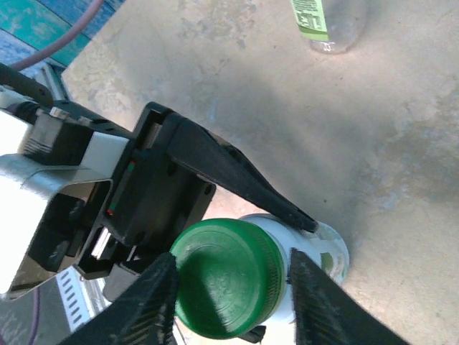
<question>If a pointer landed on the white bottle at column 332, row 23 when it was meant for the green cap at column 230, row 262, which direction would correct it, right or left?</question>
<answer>Left.</answer>
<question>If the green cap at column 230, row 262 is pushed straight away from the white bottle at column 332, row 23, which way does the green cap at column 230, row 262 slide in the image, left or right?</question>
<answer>Left.</answer>
